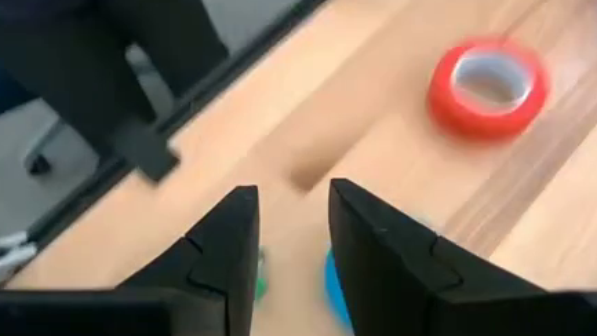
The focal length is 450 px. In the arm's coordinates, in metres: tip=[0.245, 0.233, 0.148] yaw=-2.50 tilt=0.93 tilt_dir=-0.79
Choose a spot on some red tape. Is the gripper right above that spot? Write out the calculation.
Red tape: at (490, 88)
Where the gripper would land: (321, 304)
Offset right in the image ≈ 0.113 m
Offset up in the image ≈ 0.118 m
Image right, in the arm's axes = (cos(yaw), sin(yaw)) = (cos(-2.50), sin(-2.50)) = (-0.801, -0.598)
Image up, in the arm's axes = (-sin(yaw), cos(yaw)) = (0.598, -0.801)
Move = offset right * image right + offset up * image up = 0.113 * (-0.801, -0.598) + 0.118 * (0.598, -0.801) = (-0.020, -0.162) m
New position = tip + move = (0.245, 0.233) + (-0.020, -0.162) = (0.225, 0.071) m
Length of the move = sqrt((-0.020)^2 + (-0.162)^2) = 0.163 m
Lined up (within 0.02 m)? 0.163 >= 0.02, so no
